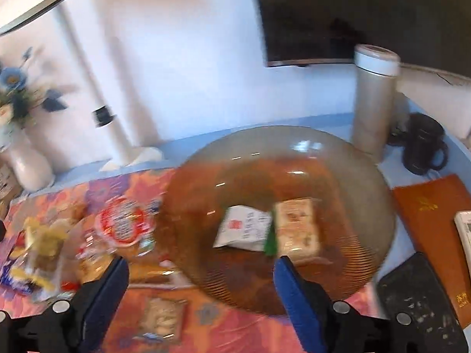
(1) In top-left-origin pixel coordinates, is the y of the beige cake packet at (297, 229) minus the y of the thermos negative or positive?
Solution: positive
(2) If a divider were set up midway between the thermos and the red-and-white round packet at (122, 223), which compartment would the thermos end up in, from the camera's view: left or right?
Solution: right
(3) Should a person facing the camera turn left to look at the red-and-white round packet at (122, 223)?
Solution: no
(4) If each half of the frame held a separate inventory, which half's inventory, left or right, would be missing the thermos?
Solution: left
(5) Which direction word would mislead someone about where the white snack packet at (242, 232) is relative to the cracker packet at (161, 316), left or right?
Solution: left
